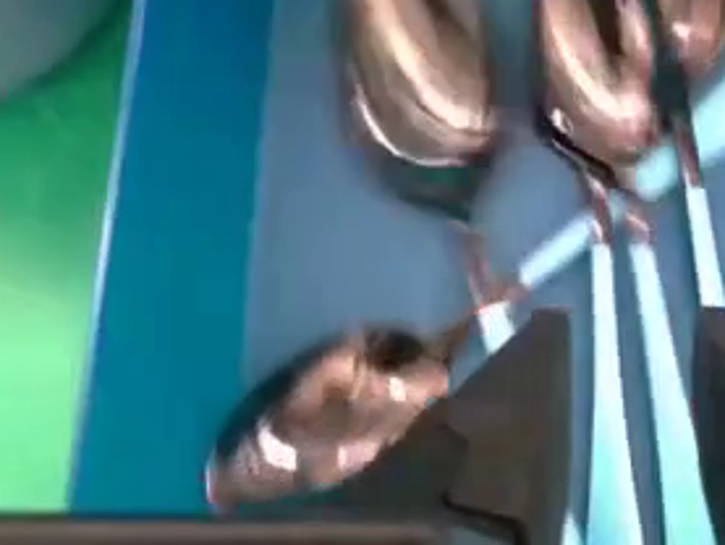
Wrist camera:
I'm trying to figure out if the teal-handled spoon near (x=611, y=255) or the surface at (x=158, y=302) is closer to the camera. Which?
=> The surface at (x=158, y=302)
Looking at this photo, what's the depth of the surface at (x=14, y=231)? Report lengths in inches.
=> Approximately 8.4 inches
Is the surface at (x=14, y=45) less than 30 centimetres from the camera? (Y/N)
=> Y
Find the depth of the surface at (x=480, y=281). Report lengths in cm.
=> Approximately 19.5 centimetres
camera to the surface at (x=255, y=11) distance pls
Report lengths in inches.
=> Approximately 8.0 inches
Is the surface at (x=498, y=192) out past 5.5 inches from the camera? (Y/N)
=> Y
